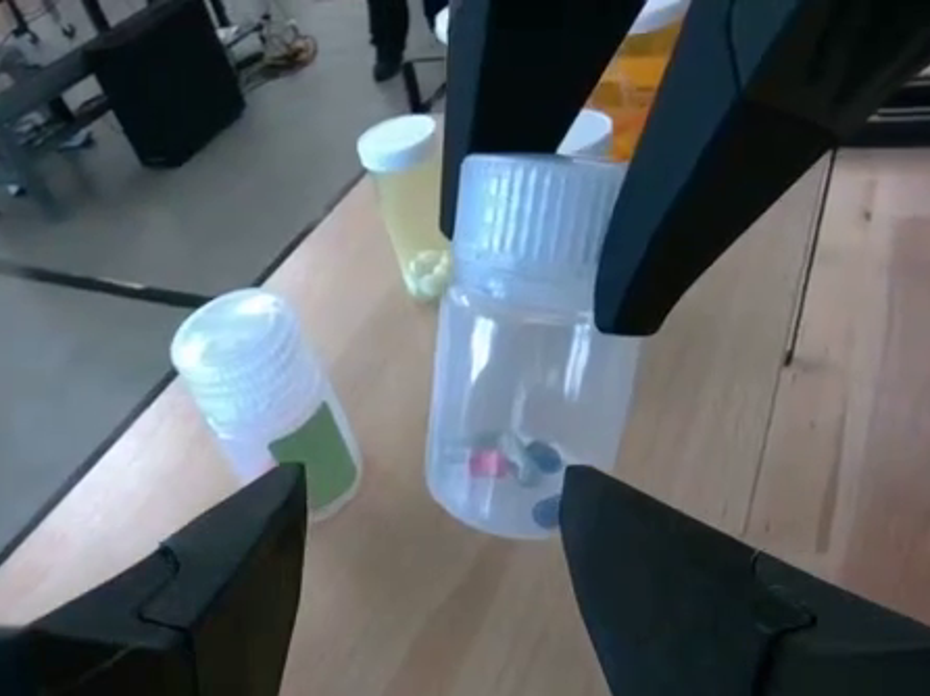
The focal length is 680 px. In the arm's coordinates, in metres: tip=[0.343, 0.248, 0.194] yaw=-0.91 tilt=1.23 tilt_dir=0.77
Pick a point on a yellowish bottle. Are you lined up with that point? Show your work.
Yellowish bottle: pixel (405, 199)
Spot straight below the gripper: (508, 671)
Error right in the image ≈ -0.008 m
Error up in the image ≈ 0.142 m
Image right, in the arm's axes = (cos(yaw), sin(yaw)) = (cos(-0.91), sin(-0.91)) = (0.614, -0.790)
Image up, in the arm's axes = (-sin(yaw), cos(yaw)) = (0.790, 0.614)
Move = error right * image right + error up * image up = -0.008 * (0.614, -0.790) + 0.142 * (0.790, 0.614) = (0.107, 0.094) m
Goal = tip + move = (0.343, 0.248) + (0.107, 0.094) = (0.450, 0.342) m
Distance to move = sqrt(0.107^2 + 0.094^2) = 0.142 m
Lined up (within 0.02 m)? 0.142 >= 0.02, so no
